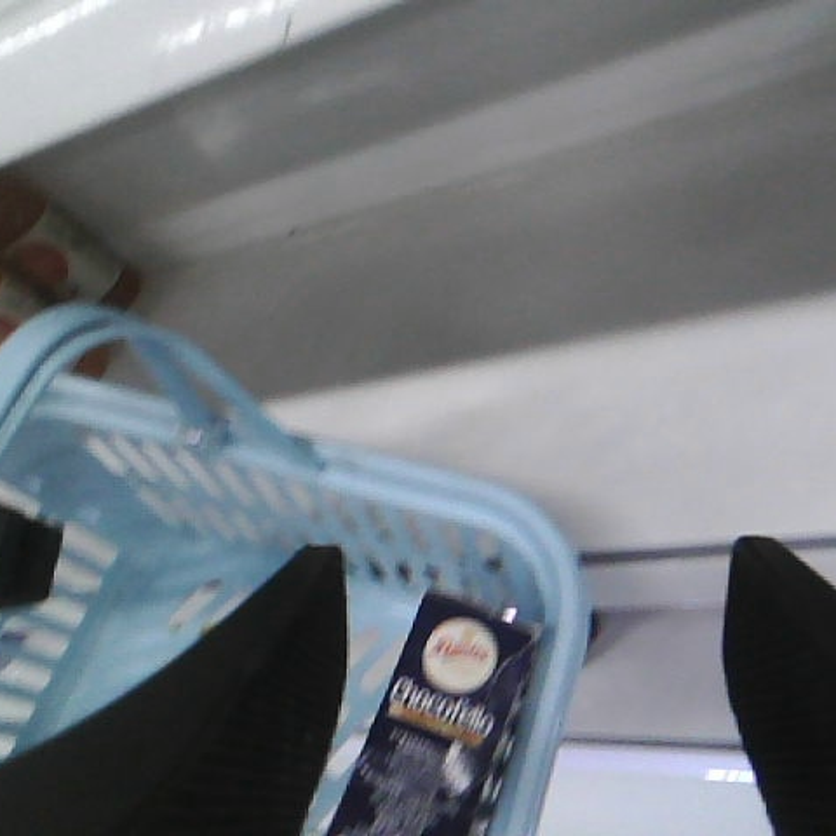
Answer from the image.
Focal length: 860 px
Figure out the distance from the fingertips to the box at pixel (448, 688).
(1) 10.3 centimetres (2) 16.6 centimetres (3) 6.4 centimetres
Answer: 2
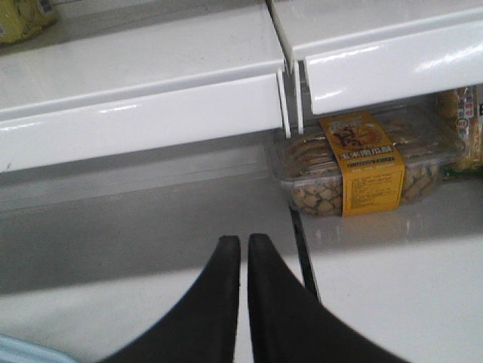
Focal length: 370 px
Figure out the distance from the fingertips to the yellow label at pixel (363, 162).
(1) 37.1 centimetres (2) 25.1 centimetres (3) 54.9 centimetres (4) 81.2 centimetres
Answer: 1
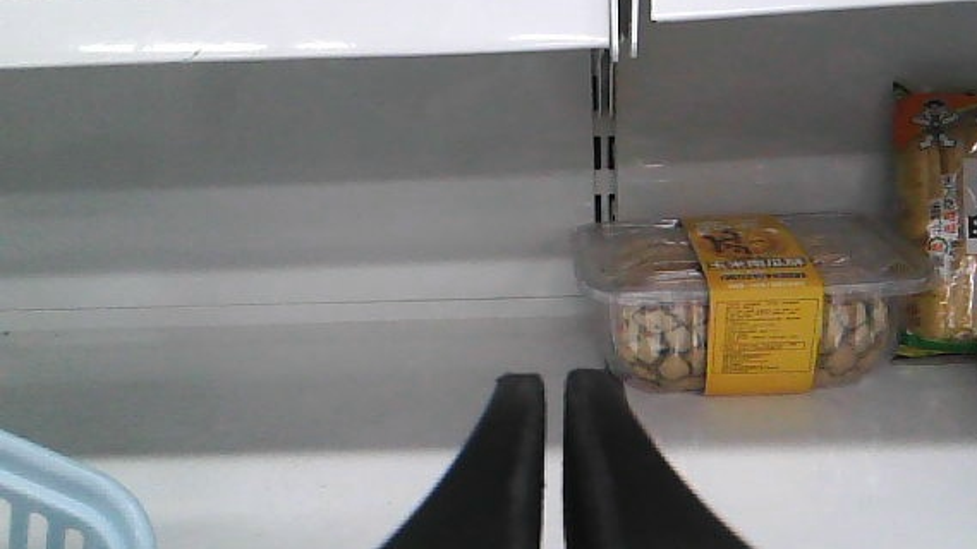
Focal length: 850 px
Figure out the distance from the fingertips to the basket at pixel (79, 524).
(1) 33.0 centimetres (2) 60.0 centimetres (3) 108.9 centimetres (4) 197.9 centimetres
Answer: 1
